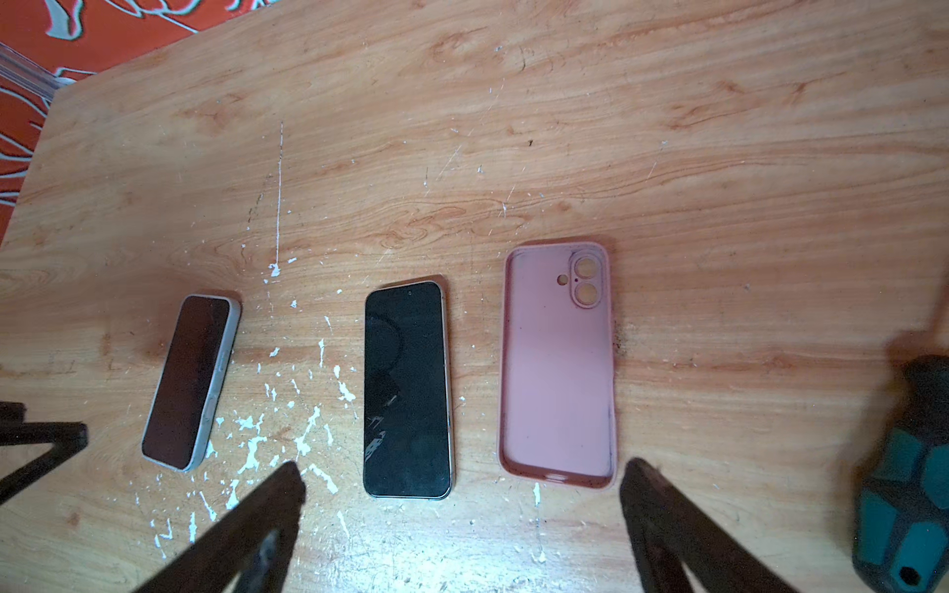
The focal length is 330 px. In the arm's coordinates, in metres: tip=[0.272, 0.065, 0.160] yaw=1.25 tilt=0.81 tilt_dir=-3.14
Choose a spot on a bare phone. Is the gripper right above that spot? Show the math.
Bare phone: at (407, 391)
Where the gripper would land: (528, 428)
Error right in the picture ≈ -0.089 m
Error up in the picture ≈ 0.023 m
Picture right, in the arm's axes = (cos(yaw), sin(yaw)) = (cos(1.25), sin(1.25)) = (0.315, 0.949)
Picture up, in the arm's axes = (-sin(yaw), cos(yaw)) = (-0.949, 0.315)
Move = error right · picture right + error up · picture up = -0.089 · (0.315, 0.949) + 0.023 · (-0.949, 0.315) = (-0.050, -0.077) m
Goal = tip + move = (0.272, 0.065) + (-0.050, -0.077) = (0.222, -0.012) m
Length of the move = √((-0.050)² + (-0.077)²) = 0.092 m
Lined up (within 0.02 m)? 0.092 ≥ 0.02, so no
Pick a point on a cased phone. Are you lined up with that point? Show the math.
Cased phone: at (193, 383)
Where the gripper would land: (528, 428)
Error right in the picture ≈ -0.311 m
Error up in the picture ≈ 0.032 m
Picture right, in the arm's axes = (cos(yaw), sin(yaw)) = (cos(1.25), sin(1.25)) = (0.315, 0.949)
Picture up, in the arm's axes = (-sin(yaw), cos(yaw)) = (-0.949, 0.315)
Move = error right · picture right + error up · picture up = -0.311 · (0.315, 0.949) + 0.032 · (-0.949, 0.315) = (-0.128, -0.285) m
Goal = tip + move = (0.272, 0.065) + (-0.128, -0.285) = (0.144, -0.220) m
Length of the move = √((-0.128)² + (-0.285)²) = 0.312 m
Lined up (within 0.02 m)? 0.312 ≥ 0.02, so no
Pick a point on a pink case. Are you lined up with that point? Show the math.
Pink case: at (557, 370)
Where the gripper would land: (528, 428)
Error right in the picture ≈ 0.022 m
Error up in the picture ≈ 0.035 m
Picture right, in the arm's axes = (cos(yaw), sin(yaw)) = (cos(1.25), sin(1.25)) = (0.315, 0.949)
Picture up, in the arm's axes = (-sin(yaw), cos(yaw)) = (-0.949, 0.315)
Move = error right · picture right + error up · picture up = 0.022 · (0.315, 0.949) + 0.035 · (-0.949, 0.315) = (-0.026, 0.032) m
Goal = tip + move = (0.272, 0.065) + (-0.026, 0.032) = (0.246, 0.097) m
Length of the move = √((-0.026)² + 0.032²) = 0.041 m
Lined up (within 0.02 m)? 0.041 ≥ 0.02, so no
